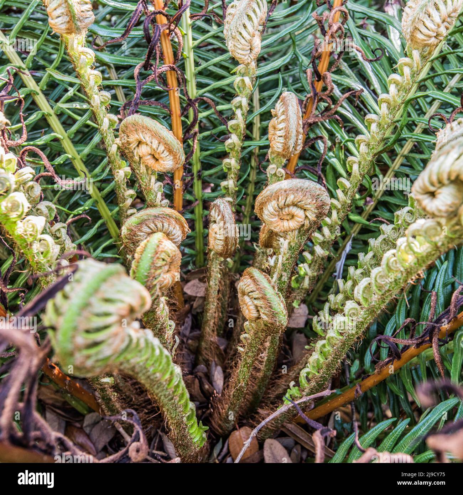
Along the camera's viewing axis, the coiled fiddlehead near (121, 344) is 8.5 inches out.
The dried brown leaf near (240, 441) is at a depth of 13.6 inches.
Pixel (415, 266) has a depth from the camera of 9.6 inches.
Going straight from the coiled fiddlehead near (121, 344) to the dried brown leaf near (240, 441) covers 6.1 inches.
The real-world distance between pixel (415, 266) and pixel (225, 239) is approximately 3.9 inches.
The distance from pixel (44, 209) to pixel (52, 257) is 1.3 inches.
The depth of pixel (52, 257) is 11.3 inches.
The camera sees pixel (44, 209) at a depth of 12.2 inches.
